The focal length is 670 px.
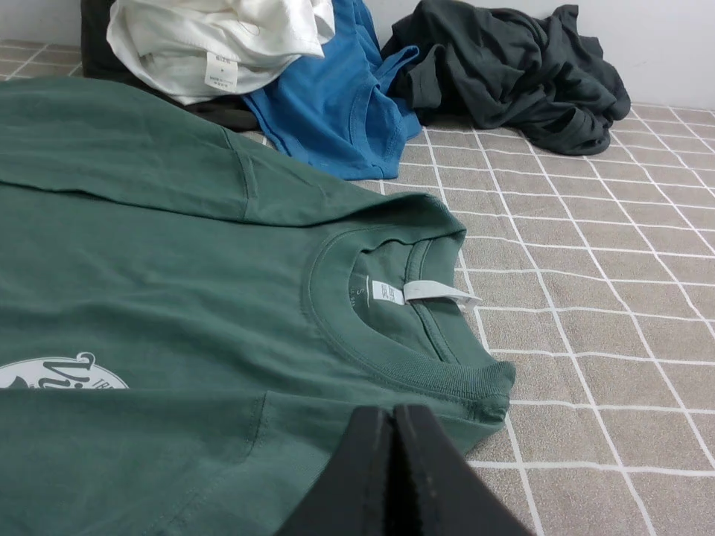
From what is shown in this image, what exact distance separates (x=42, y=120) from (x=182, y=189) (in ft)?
0.32

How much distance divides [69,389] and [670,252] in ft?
1.32

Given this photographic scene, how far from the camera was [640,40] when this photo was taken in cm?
72.2

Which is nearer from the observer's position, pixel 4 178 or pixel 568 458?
pixel 568 458

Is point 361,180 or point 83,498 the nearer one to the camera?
point 83,498

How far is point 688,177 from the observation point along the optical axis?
1.976 feet

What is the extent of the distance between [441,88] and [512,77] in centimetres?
6.5

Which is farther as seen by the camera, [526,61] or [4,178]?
[526,61]

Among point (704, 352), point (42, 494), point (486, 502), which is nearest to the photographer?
point (486, 502)

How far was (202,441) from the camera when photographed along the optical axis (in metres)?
0.30

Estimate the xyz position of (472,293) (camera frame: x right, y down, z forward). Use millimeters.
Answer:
(72, 16, 418)

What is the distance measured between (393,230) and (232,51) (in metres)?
0.20

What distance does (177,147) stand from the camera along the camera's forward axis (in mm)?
493

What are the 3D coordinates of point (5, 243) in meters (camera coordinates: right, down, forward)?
(-0.204, -0.014, 0.398)

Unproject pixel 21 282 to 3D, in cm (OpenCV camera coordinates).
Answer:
(-18.3, 0.8, 37.4)

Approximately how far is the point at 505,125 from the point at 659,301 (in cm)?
27.5

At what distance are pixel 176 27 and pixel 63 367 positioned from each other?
316mm

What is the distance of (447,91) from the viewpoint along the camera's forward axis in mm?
618

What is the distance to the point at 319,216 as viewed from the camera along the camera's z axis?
1.536 ft

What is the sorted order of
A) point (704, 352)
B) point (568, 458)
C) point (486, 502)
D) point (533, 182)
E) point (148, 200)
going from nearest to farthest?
point (486, 502), point (568, 458), point (704, 352), point (148, 200), point (533, 182)

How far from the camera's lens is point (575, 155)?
62.1 cm

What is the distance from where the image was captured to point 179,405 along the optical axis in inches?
12.42

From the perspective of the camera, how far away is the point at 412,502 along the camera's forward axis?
85 mm
